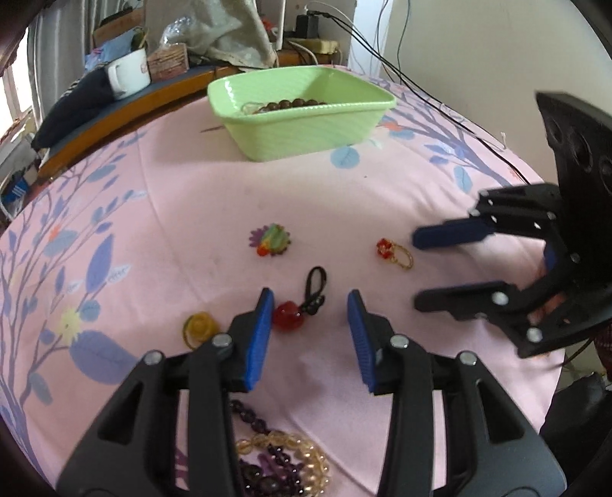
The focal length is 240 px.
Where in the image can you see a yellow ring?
[200, 327]

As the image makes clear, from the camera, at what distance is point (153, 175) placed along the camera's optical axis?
0.625 feet

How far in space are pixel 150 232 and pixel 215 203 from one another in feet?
0.188

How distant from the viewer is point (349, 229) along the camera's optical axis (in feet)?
0.519

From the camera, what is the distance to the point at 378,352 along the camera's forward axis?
0.244ft

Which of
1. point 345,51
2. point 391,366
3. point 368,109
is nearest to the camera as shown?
point 391,366

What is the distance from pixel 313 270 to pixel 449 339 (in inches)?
3.75

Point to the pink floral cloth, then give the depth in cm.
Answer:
[191, 199], 17.0 cm

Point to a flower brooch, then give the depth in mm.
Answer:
(272,240), 141 mm

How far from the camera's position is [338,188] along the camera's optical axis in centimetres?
18.2

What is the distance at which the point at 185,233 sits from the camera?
0.492 feet

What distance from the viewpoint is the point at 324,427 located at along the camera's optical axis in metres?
0.088

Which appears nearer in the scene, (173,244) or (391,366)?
(391,366)

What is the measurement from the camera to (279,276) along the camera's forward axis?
136 mm

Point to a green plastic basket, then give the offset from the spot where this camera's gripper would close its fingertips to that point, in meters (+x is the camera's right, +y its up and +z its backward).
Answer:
[306, 126], offset (-0.002, 0.128, -0.044)

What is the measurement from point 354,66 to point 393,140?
39.6cm

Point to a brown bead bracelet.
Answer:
[291,104]

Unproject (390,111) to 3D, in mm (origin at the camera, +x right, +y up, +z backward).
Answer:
(118, 189, -291)

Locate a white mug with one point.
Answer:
(128, 73)

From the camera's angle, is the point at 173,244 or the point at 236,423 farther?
the point at 173,244

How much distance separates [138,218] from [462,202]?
0.287 m

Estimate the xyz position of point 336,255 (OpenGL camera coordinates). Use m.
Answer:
(0.016, -0.009, -0.146)

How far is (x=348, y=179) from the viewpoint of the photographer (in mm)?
189
